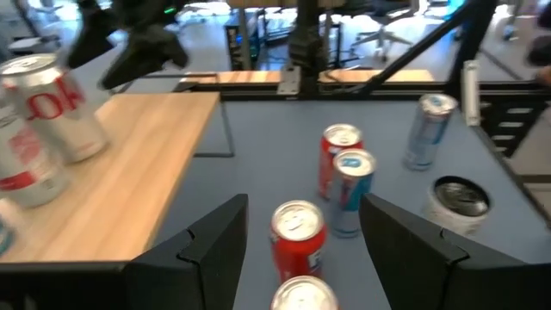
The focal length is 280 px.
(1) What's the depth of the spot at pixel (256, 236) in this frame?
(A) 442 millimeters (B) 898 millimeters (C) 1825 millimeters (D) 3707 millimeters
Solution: (A)
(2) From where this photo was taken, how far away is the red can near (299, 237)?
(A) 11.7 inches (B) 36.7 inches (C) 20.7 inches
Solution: (A)
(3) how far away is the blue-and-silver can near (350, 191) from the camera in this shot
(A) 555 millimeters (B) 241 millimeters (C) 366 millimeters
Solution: (C)
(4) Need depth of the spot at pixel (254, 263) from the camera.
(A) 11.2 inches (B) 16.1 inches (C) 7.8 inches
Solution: (B)
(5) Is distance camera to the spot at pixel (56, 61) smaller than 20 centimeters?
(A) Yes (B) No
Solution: (B)
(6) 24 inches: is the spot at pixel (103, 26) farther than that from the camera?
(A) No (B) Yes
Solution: (A)
